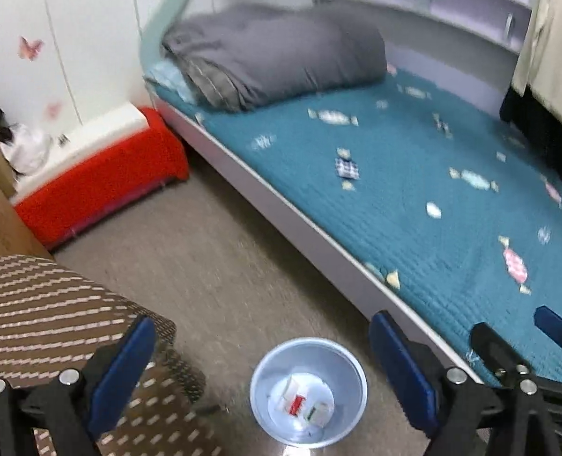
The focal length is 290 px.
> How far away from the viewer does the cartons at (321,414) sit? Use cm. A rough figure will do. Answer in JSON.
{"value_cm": 67}
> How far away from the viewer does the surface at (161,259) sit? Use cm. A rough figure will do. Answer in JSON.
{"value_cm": 106}
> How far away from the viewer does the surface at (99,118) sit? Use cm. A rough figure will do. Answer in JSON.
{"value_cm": 112}
